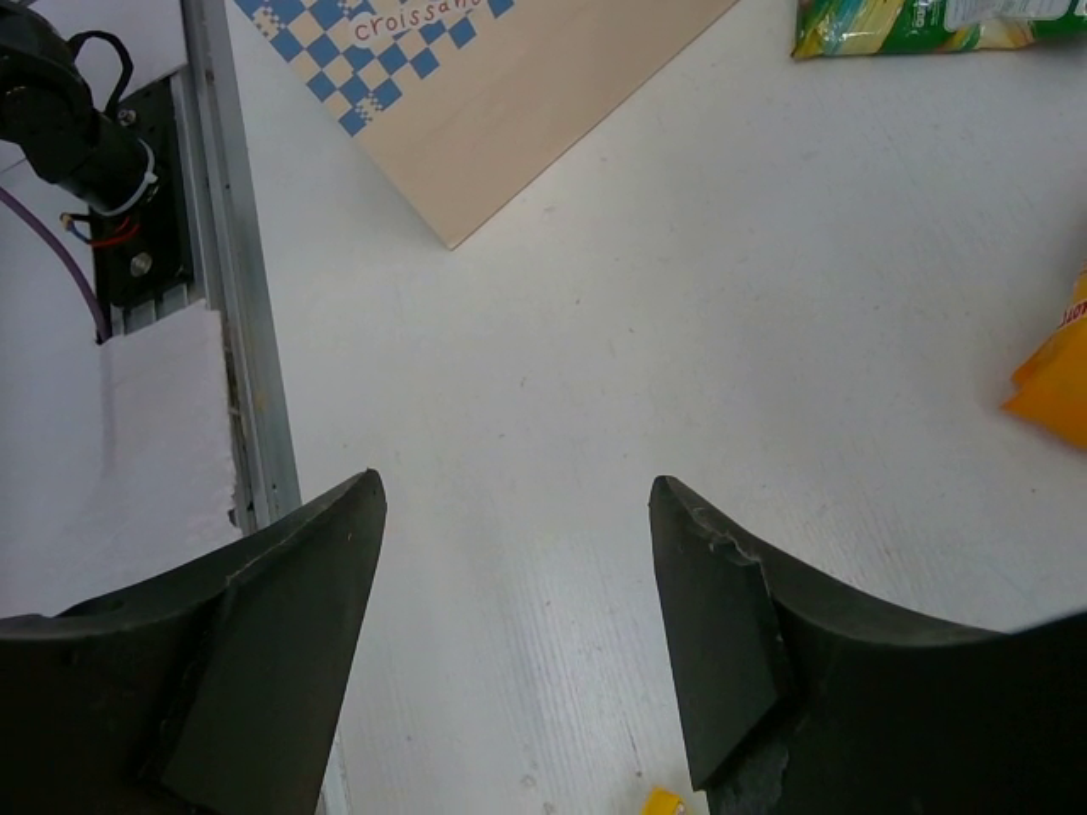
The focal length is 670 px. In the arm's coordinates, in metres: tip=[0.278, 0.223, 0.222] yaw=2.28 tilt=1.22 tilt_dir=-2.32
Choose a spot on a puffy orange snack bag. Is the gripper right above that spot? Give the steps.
Puffy orange snack bag: at (1050, 381)
Going straight down, the gripper lands at: (641, 574)
Offset right in the picture: about 0.176 m
Offset up in the picture: about 0.069 m
Picture right, in the arm's axes = (cos(yaw), sin(yaw)) = (cos(2.28), sin(2.28)) = (-0.651, 0.759)
Picture up, in the arm's axes = (-sin(yaw), cos(yaw)) = (-0.759, -0.651)
Move = offset right * picture right + offset up * picture up = 0.176 * (-0.651, 0.759) + 0.069 * (-0.759, -0.651) = (-0.167, 0.089) m
Goal = tip + move = (0.278, 0.223) + (-0.167, 0.089) = (0.111, 0.312) m
Length of the move = sqrt((-0.167)^2 + 0.089^2) = 0.189 m
Lined up (within 0.02 m)? 0.189 >= 0.02, so no
